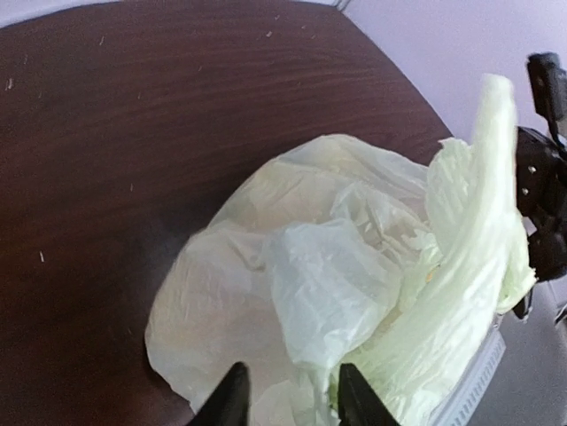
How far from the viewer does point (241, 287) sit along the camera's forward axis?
0.548 ft

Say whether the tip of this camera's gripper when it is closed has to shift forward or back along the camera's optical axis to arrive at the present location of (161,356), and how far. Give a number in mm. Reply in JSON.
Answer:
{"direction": "forward", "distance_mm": 73}

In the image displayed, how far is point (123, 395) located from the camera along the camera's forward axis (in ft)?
0.588

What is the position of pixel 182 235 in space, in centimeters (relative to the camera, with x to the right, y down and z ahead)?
(-9.8, 1.2, 25.6)

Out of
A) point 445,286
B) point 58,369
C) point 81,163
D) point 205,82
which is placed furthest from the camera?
point 205,82

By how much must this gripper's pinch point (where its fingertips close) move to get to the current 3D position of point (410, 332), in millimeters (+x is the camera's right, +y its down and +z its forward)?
(41, -14, 1)

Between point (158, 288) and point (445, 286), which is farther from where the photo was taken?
point (158, 288)

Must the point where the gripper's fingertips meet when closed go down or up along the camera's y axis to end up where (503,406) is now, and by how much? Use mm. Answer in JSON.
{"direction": "down", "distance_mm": 237}

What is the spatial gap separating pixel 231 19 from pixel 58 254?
0.459 m

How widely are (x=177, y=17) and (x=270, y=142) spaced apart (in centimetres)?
29.0

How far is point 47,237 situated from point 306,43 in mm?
512

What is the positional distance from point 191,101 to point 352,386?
0.340 m

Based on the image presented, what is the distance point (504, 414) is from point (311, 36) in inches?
29.74

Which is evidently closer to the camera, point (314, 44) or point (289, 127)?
point (289, 127)

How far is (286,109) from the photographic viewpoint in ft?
1.252

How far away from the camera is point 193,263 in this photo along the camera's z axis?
17.7 centimetres

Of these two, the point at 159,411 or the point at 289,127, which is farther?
the point at 289,127

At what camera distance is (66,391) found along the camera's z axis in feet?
0.523

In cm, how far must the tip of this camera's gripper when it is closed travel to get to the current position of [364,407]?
3.4

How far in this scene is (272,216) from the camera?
0.209 m

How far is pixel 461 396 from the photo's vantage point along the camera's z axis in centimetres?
30.3

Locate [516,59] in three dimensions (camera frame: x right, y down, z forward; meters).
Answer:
(0.478, -0.342, 0.442)

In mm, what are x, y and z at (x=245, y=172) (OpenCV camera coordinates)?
(-48, -52, 312)

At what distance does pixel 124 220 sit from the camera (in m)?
0.238

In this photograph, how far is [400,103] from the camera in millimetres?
533

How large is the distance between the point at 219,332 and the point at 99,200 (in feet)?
0.569

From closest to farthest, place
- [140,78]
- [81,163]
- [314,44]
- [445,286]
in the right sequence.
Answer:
[445,286], [81,163], [140,78], [314,44]
